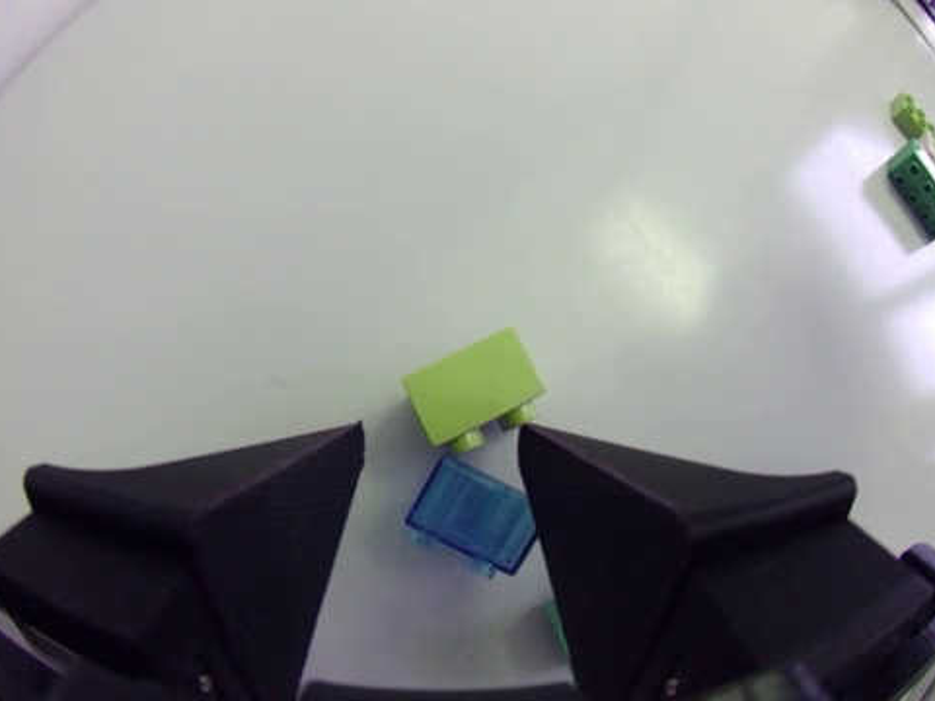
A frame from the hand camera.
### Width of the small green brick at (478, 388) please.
1.8cm

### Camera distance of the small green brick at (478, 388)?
10.8cm

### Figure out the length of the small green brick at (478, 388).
3.0cm

